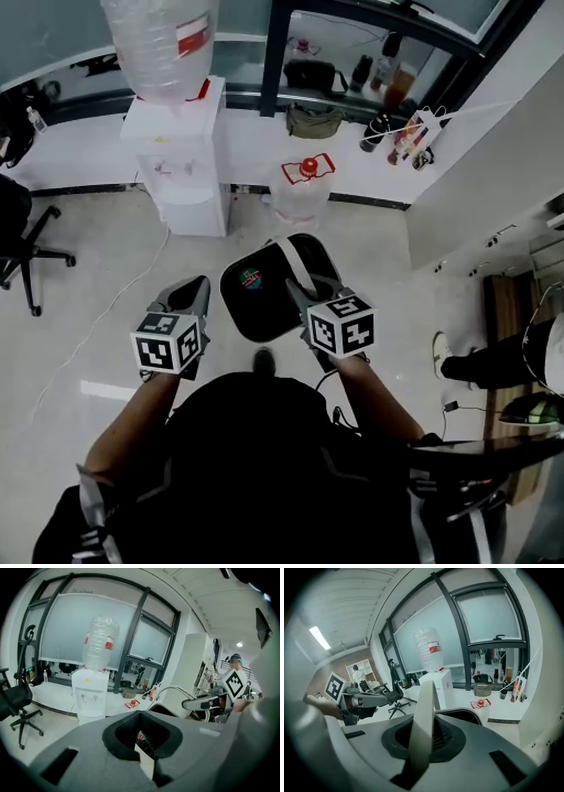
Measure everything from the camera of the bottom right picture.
the point at x=375, y=658 compared to the point at x=467, y=680, nearer: point at x=467, y=680
depth reading for the point at x=418, y=682 (m): 1.89
point-to-point distance the point at x=379, y=634–the point at x=375, y=658 (m): 1.13
the point at x=439, y=688 distance from the point at x=418, y=682 (m): 1.28
the point at x=439, y=688 range from camera (m): 0.65
